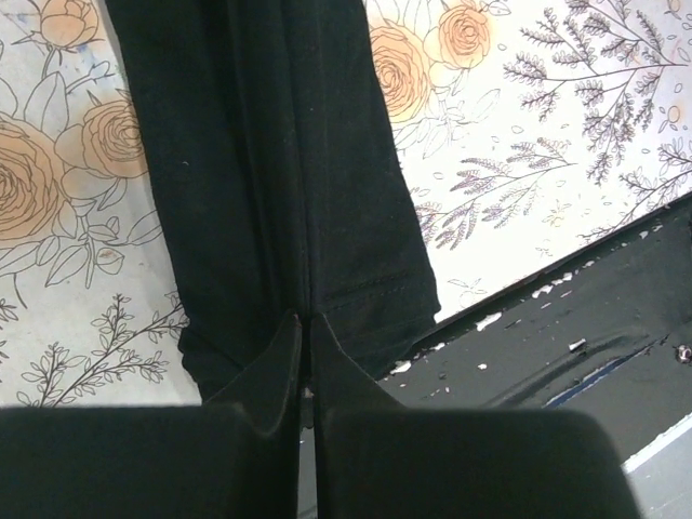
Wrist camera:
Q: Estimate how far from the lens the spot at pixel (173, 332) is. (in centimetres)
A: Around 16.6 centimetres.
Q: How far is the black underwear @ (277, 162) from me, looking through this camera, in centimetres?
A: The depth is 15.8 centimetres.
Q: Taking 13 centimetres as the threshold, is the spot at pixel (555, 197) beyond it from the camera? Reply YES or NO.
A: YES.
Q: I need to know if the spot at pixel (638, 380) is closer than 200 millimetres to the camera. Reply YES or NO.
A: NO.
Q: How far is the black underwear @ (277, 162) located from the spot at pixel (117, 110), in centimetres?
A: ~5.6 centimetres
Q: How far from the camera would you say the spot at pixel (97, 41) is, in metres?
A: About 0.147 metres from the camera.
